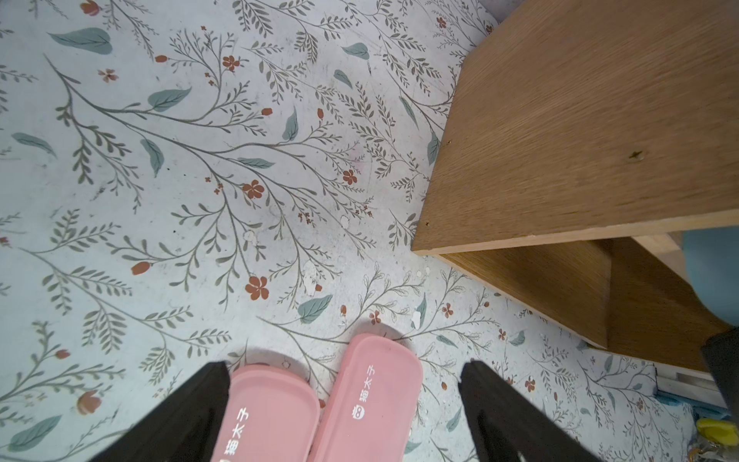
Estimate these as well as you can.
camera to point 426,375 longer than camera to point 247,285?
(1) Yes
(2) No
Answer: 1
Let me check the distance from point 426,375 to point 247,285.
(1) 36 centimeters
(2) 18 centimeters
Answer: 2
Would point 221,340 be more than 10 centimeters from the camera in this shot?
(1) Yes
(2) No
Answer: 1
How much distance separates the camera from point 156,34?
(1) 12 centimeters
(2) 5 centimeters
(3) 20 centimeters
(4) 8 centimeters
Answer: 3
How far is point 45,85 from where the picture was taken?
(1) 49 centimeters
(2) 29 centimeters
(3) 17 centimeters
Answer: 3
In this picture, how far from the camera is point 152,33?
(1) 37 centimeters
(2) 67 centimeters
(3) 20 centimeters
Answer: 3
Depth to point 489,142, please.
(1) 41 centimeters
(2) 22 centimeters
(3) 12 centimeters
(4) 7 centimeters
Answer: 2
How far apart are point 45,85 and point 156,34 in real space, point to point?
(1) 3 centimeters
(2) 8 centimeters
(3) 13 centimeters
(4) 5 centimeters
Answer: 2
